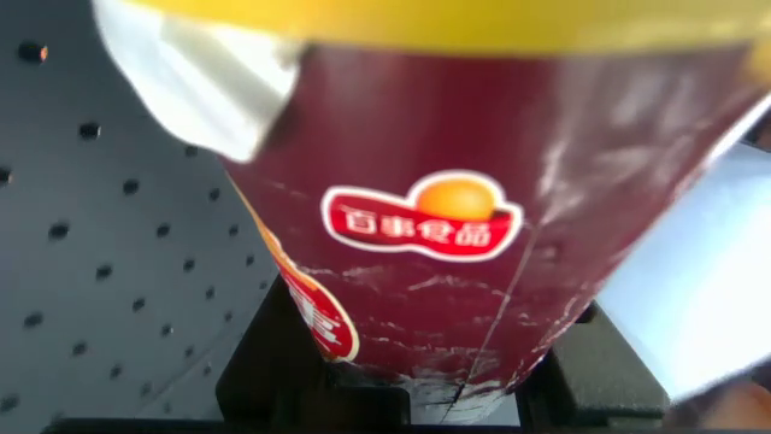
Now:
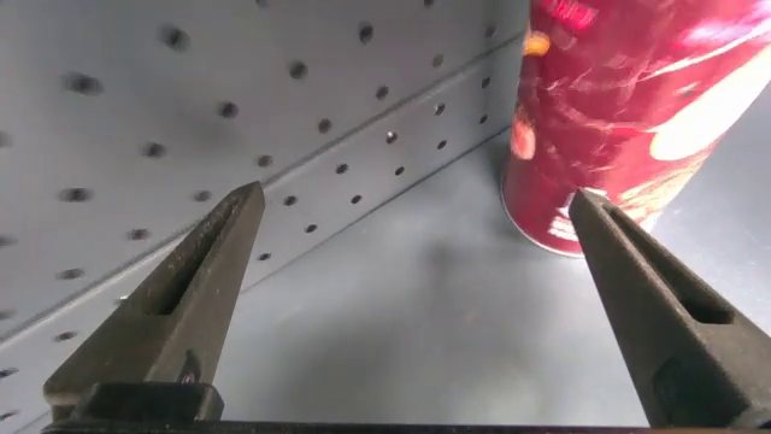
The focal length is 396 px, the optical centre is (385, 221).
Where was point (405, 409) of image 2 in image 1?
out of view
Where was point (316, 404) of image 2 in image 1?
out of view
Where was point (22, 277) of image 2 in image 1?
out of view
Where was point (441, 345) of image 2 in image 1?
out of view
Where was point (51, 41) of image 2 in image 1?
[47, 347]
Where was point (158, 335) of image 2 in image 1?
on the gripper
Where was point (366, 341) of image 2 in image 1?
out of view
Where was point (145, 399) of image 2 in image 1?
on the gripper
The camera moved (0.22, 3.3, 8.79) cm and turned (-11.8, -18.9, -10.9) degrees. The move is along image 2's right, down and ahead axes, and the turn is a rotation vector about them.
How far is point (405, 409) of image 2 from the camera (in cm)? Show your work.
In image 1: out of view, so can't triangulate
Estimated depth ~ 14.7 cm
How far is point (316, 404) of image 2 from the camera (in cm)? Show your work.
In image 1: out of view, so can't triangulate
Estimated depth ~ 15.3 cm
